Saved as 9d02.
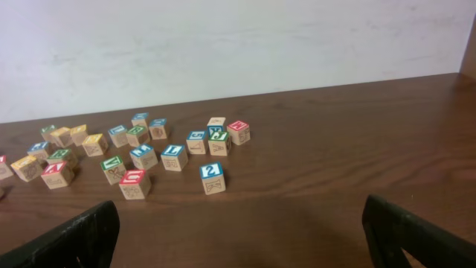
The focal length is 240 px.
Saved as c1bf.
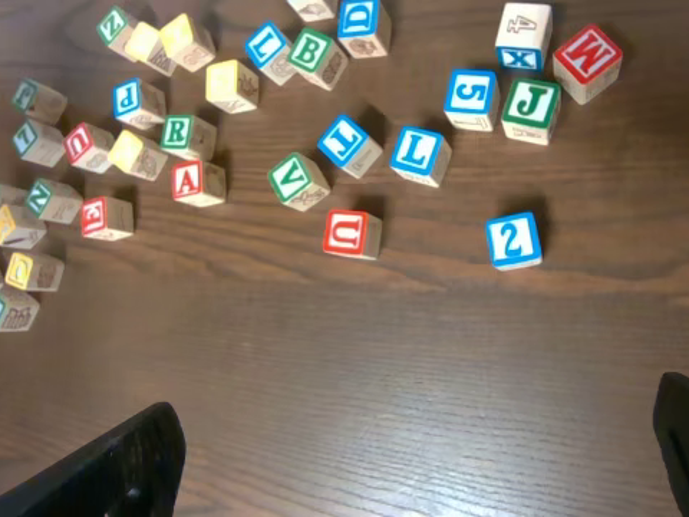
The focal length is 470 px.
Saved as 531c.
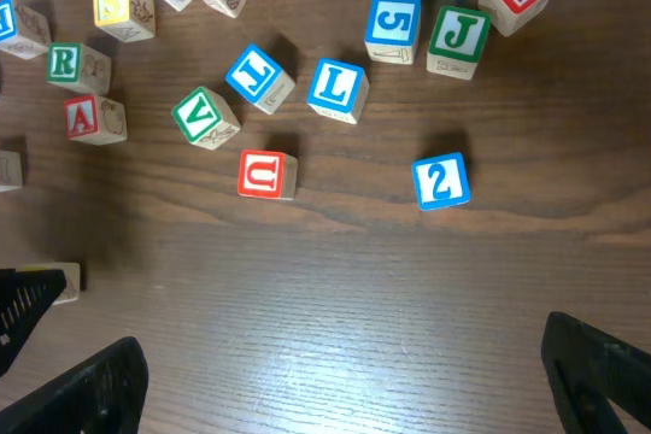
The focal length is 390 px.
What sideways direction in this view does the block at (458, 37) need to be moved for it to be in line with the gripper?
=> left
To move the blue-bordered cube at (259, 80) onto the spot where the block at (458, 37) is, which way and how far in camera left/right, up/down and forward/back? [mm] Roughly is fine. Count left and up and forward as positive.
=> (-121, 15, -28)
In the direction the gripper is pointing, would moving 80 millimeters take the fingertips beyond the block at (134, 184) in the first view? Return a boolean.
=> false
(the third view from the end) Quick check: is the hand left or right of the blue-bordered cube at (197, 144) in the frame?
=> right
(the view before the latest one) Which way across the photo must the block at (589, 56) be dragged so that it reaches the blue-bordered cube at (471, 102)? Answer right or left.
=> left
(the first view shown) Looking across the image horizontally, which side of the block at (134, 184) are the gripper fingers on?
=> right
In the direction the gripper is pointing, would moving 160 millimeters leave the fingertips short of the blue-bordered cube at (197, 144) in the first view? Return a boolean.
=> true
